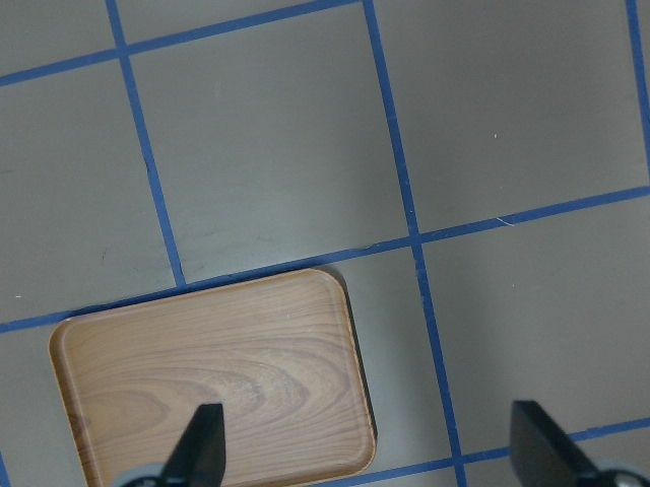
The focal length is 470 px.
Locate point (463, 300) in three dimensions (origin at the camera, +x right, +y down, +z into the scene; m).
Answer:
(0.139, 0.057, 0.482)

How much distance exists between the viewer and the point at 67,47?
0.459 m

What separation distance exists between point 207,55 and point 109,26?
99mm

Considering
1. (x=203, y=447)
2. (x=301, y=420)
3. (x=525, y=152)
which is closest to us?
(x=203, y=447)

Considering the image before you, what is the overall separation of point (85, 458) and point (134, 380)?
0.102 metres

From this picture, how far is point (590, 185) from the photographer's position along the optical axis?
0.468m

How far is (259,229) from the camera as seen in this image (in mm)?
477

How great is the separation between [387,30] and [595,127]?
8.85 inches

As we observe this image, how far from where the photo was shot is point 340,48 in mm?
456

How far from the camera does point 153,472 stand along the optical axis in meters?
0.501

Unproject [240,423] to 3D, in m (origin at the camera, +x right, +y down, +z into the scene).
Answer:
(-0.092, 0.188, 0.497)

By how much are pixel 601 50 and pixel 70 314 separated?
593 millimetres

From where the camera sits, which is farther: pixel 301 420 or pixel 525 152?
pixel 301 420

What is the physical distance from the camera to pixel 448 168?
468 mm

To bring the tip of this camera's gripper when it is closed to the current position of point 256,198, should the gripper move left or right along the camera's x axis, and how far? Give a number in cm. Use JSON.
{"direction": "left", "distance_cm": 8.4}

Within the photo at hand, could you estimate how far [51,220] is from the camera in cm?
47.8

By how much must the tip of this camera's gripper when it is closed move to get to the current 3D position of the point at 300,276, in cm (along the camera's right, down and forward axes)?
(-4.1, -2.6, 31.9)

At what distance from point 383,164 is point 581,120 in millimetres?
198

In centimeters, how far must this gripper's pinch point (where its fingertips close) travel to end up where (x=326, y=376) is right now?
34.0

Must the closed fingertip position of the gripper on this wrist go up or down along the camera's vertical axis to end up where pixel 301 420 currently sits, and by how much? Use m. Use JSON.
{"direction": "down", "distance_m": 0.127}

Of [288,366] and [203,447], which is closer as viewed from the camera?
[203,447]

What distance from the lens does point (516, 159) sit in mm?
466

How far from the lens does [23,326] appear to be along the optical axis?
1.608 feet

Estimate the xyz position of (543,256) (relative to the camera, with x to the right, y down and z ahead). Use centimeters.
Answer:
(21.8, 1.1, 47.6)

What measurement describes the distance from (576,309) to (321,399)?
10.94 inches

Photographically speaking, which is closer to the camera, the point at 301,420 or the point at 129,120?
the point at 129,120

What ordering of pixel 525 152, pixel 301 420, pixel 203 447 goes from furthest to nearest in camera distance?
pixel 301 420 > pixel 525 152 > pixel 203 447
